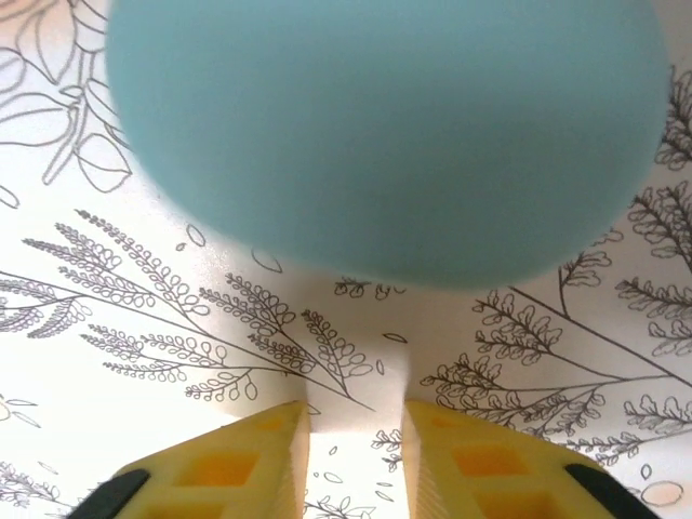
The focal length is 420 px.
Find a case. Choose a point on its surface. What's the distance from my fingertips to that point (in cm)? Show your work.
Where the fingertips would meet: at (354, 420), depth: about 9.3 cm
Case: at (388, 130), depth: about 6.3 cm
Forward = object depth - fingertip depth = 6.3 - 9.3 = -3.0 cm
Right of the fingertips: about 0.5 cm
Down from the fingertips: about -5.5 cm
Distance = sqrt(forward^2 + right^2 + down^2) = sqrt((-3.0)^2 + 0.5^2 + (-5.5)^2) = 6.3 cm
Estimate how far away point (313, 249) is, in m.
0.075
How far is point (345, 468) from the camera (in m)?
0.101
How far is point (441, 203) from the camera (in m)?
0.067
